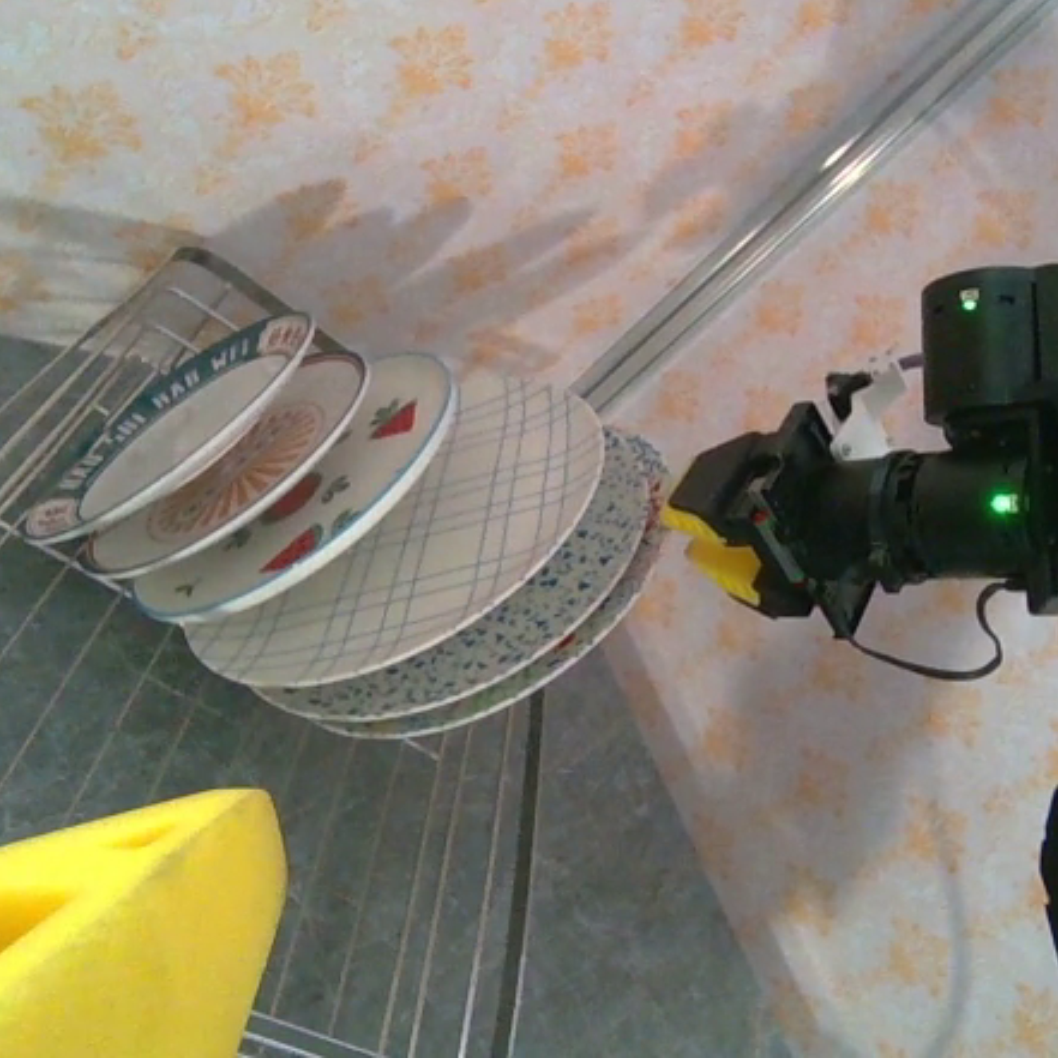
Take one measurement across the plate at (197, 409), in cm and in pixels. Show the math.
Actual size ≈ 16.5 cm
Edge pixels: (56, 541), (297, 314)
Size in pixels = sqrt((297 - 56)^2 + (541 - 314)^2) = 331 px
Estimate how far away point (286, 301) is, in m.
0.660
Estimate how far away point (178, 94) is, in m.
0.501
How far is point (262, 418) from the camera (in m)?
0.501
